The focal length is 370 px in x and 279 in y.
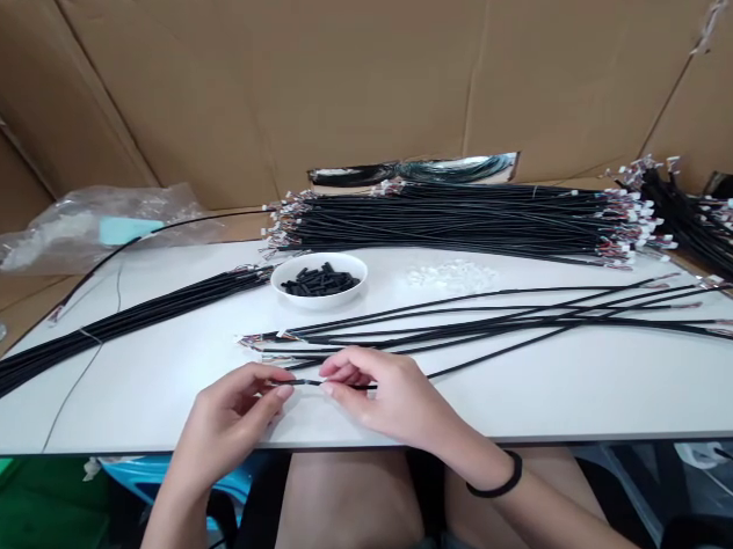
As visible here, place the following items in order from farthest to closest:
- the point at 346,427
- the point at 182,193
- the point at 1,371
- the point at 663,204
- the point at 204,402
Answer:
the point at 182,193 > the point at 663,204 > the point at 1,371 > the point at 346,427 > the point at 204,402

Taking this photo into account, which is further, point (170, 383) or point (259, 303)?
point (259, 303)

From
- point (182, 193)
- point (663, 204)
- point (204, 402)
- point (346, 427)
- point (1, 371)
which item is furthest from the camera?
point (182, 193)

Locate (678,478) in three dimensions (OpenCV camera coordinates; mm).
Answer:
(655, 571, 805)

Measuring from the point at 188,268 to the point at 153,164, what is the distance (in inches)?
12.11

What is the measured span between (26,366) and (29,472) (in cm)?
51.5

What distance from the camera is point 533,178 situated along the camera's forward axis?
0.759 meters

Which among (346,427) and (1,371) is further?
(1,371)

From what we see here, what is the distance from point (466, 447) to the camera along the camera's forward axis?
0.250 m

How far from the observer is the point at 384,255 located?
0.540 metres

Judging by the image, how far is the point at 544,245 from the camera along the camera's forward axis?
0.528 metres

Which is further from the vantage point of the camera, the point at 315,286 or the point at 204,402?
the point at 315,286

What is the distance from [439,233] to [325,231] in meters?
0.176

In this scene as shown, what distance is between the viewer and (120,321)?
16.13 inches

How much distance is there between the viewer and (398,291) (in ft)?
1.528

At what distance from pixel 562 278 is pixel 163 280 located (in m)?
0.549

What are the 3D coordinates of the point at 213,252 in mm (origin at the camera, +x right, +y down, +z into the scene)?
(-249, -47, 579)

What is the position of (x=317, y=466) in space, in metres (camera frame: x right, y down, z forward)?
(-0.052, 0.262, 0.368)

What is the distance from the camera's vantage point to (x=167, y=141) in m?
0.647

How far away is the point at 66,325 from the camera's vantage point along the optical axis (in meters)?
0.448

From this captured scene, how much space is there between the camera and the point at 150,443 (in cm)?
30.0

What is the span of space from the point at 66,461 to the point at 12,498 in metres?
0.096

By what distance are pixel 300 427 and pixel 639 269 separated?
46.7 centimetres
